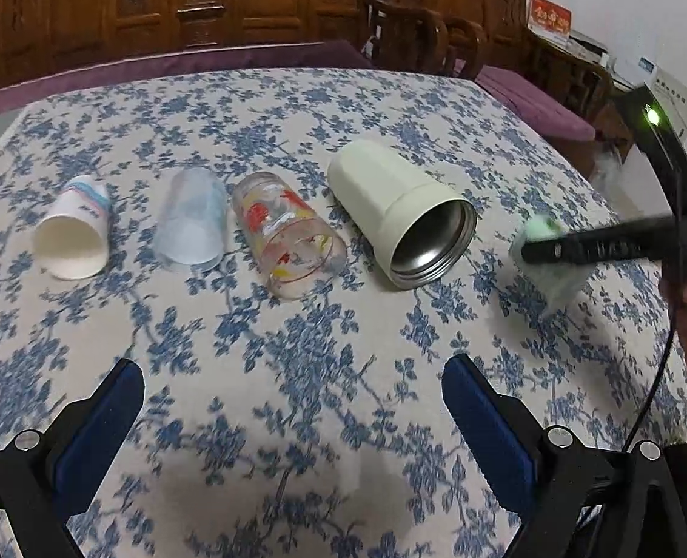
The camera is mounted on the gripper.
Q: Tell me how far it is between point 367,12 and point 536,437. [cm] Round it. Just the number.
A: 138
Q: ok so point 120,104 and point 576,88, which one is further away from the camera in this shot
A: point 576,88
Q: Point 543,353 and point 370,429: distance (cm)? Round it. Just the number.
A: 18
